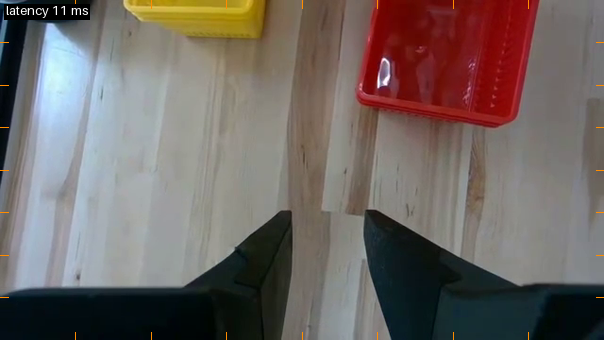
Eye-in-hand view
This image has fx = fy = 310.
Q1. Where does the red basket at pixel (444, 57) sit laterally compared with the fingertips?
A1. 123 millimetres right.

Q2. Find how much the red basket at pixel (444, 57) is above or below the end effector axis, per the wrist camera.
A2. 60 millimetres up.

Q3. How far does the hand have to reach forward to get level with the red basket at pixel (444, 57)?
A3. 216 millimetres.

